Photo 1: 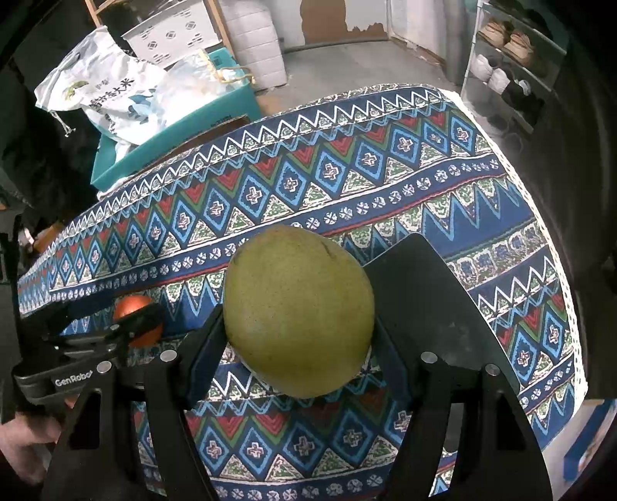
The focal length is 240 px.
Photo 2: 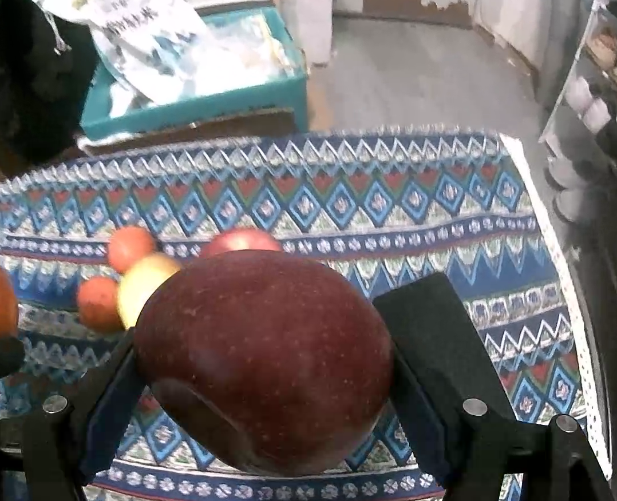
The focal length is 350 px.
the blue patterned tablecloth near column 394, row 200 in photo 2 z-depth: 13.3 in
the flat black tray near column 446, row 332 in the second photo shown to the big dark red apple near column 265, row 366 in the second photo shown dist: 9.0 in
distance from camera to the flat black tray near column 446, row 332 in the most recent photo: 10.5 in
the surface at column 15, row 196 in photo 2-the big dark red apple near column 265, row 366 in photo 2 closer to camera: The big dark red apple near column 265, row 366 in photo 2
